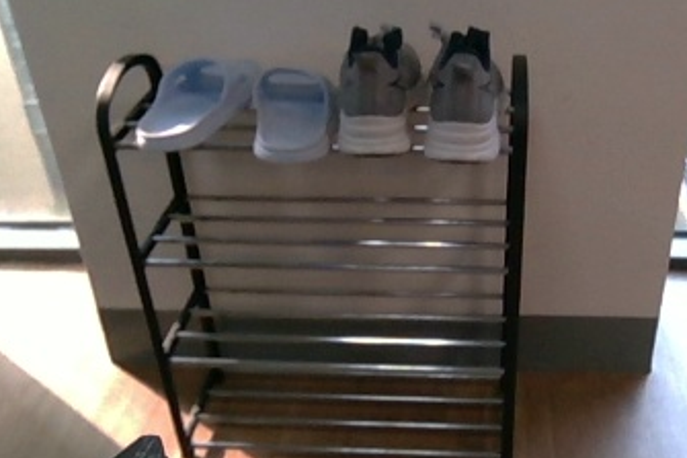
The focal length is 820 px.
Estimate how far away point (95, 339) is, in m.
1.40
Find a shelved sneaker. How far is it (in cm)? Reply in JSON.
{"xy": [380, 68], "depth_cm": 93.2}
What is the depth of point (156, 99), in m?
0.94
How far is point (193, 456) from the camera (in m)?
1.15
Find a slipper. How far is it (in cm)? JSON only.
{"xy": [201, 93], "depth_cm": 95.2}
